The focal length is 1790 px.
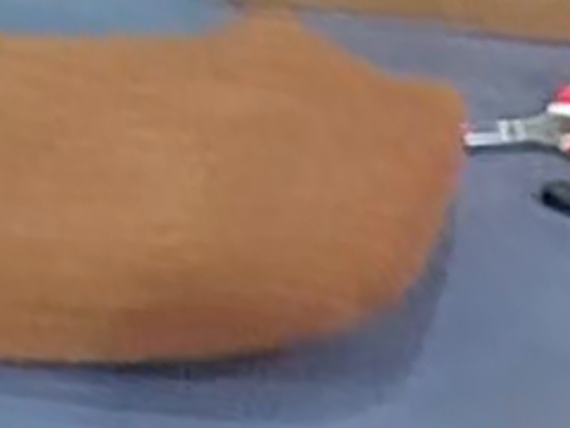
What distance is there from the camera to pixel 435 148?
866 millimetres

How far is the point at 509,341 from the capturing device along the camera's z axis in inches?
32.07

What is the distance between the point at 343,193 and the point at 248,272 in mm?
69

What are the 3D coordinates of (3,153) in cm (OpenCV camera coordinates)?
(-13.4, -2.9, 85.2)

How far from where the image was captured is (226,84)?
34.35 inches

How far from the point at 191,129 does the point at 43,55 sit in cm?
11.7

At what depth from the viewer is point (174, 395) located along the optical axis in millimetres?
800

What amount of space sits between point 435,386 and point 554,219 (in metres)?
0.163

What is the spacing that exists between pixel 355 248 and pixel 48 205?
0.143 m

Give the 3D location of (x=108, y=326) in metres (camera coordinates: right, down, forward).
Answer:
(-0.077, 0.049, 0.780)

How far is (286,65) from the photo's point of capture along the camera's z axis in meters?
0.894

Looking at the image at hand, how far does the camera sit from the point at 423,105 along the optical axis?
2.921 ft

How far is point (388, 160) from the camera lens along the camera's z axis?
2.791 feet

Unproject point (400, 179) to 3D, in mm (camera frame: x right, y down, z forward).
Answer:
(54, -16, 844)

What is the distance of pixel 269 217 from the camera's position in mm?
809

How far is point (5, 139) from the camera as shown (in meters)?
0.861

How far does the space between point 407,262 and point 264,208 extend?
2.72 inches
